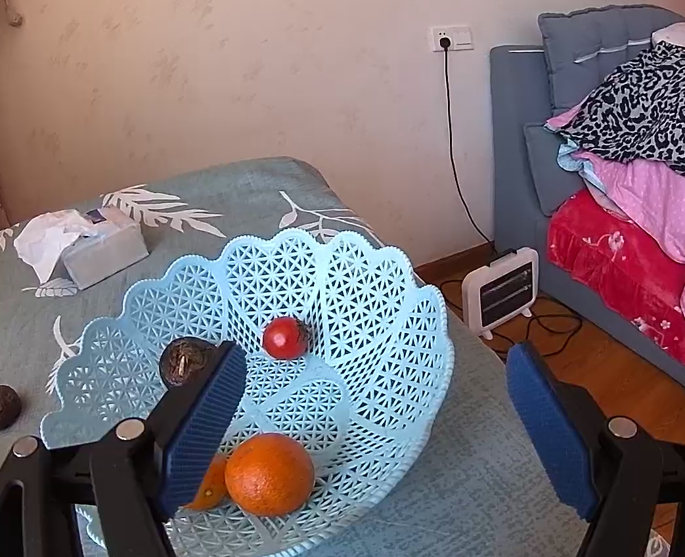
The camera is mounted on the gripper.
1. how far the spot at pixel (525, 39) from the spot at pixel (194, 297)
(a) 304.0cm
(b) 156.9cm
b
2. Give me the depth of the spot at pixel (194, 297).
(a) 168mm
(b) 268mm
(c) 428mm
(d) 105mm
b
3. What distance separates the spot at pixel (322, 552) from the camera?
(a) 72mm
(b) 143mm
b
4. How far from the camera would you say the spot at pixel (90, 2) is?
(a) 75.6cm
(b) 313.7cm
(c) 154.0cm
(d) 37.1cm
a
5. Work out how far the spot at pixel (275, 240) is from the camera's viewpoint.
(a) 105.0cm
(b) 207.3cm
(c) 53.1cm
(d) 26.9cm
d
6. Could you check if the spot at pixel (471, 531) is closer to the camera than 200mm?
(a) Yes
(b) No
a
